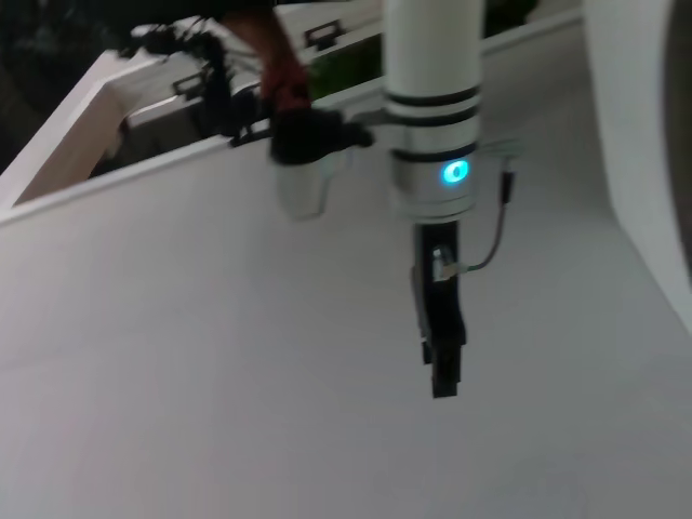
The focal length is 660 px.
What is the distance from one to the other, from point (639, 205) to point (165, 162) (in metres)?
0.718

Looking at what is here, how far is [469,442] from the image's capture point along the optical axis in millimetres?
506

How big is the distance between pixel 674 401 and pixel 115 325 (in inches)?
22.71

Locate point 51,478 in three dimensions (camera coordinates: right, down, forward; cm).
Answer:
(-26.8, 20.2, 62.0)

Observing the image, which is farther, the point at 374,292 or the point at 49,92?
the point at 49,92

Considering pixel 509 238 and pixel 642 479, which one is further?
pixel 509 238

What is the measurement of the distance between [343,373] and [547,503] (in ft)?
0.693

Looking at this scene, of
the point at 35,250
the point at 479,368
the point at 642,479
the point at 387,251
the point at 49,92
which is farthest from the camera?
the point at 49,92

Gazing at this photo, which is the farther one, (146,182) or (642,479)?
(146,182)

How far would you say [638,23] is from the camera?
1.336ft

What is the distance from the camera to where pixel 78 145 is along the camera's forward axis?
121.0 cm

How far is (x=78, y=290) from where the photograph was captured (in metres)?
0.847

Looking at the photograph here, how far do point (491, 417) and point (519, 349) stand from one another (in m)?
0.071

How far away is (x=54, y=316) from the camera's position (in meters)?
0.821

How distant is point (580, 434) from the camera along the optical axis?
1.588 feet

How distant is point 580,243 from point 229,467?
1.243ft

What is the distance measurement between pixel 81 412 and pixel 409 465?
35.6 cm

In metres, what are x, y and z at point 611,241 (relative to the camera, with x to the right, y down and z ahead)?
(0.253, -0.019, 0.617)

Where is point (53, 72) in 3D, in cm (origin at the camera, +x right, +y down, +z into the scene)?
(-111.8, -74.4, 260.9)

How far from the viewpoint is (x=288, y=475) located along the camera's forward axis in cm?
53.6

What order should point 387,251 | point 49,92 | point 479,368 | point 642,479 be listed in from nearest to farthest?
point 642,479 < point 479,368 < point 387,251 < point 49,92

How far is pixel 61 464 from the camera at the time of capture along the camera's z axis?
629 mm

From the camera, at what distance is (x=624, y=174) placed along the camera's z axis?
0.553 metres
